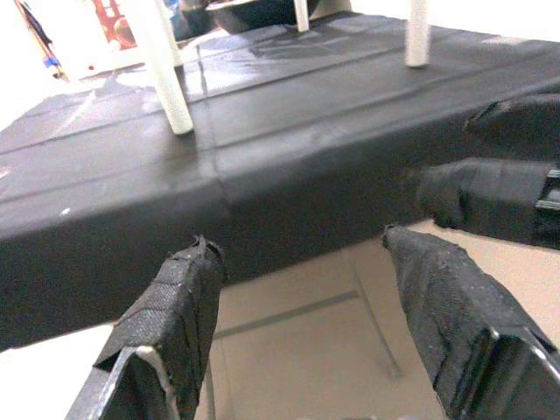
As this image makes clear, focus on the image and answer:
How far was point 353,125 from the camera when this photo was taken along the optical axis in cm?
38.3

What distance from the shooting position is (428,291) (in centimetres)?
7.9

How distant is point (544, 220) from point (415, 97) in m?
0.33

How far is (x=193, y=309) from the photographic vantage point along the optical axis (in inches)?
2.96

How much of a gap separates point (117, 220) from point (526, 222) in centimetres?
31.4

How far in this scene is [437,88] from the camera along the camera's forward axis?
43.2 centimetres

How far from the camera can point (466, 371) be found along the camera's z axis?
65 mm

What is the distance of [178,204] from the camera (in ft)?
1.07

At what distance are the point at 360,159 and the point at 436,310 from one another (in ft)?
0.93

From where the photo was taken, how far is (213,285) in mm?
91

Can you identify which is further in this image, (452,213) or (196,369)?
(452,213)

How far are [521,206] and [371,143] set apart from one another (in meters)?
0.23

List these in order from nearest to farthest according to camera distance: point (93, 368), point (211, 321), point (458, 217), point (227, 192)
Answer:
point (93, 368), point (211, 321), point (458, 217), point (227, 192)

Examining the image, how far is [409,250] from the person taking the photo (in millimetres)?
90

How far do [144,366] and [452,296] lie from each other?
0.191ft

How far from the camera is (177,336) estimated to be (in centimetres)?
6.6

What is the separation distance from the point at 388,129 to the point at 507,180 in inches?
9.31

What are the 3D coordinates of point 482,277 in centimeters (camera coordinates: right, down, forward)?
(3.9, 1.3, 7.0)

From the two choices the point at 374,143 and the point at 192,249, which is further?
the point at 374,143

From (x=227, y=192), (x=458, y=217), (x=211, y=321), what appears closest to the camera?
(x=211, y=321)

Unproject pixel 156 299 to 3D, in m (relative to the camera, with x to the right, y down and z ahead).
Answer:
(-0.026, 0.018, 0.070)

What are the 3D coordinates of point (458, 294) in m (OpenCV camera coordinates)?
(0.033, 0.016, 0.068)

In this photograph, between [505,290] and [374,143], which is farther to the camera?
[374,143]
